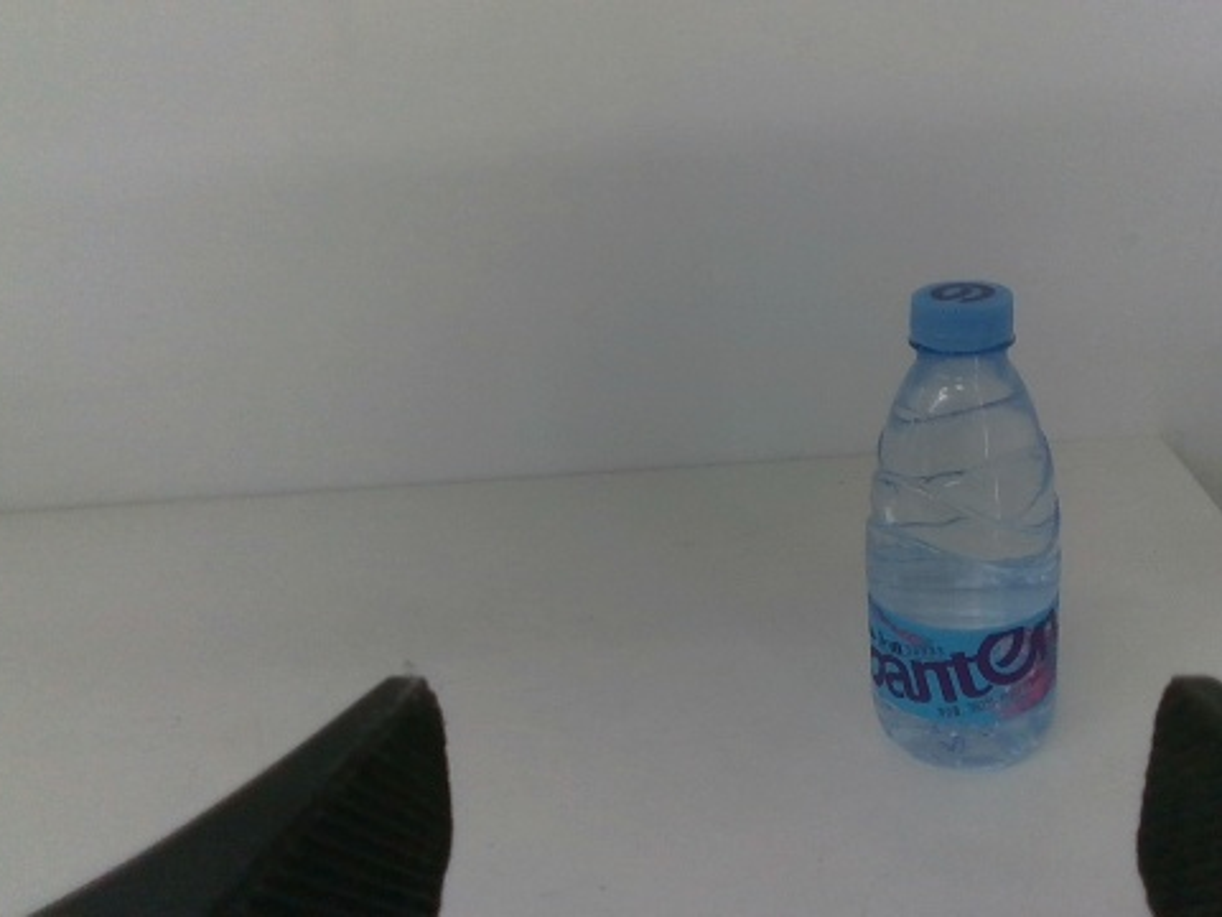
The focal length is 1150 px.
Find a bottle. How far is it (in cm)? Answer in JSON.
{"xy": [966, 500], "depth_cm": 36.7}
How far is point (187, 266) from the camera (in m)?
0.62
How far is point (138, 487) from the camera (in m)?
0.68
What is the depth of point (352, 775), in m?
0.09
